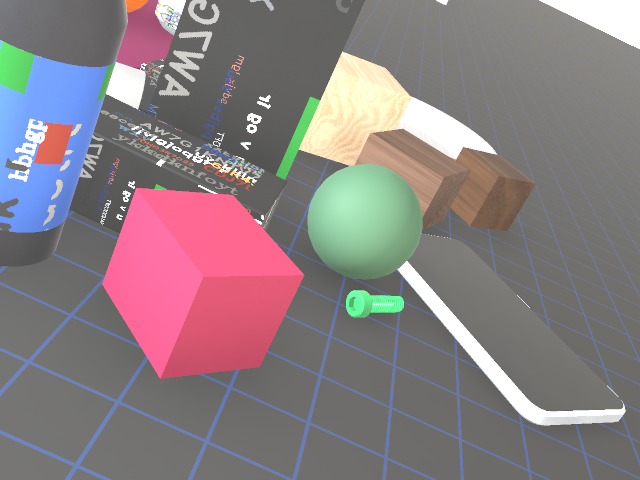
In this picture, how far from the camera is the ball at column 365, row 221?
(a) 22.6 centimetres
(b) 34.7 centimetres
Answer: b
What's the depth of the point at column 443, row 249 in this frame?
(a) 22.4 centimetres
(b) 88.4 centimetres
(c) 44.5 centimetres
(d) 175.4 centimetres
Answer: c
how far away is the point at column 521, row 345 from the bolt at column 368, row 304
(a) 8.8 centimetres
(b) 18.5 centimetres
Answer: a
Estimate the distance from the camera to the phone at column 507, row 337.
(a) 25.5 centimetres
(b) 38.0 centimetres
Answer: b
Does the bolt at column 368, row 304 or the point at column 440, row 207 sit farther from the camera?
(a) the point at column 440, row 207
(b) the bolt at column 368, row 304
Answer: a
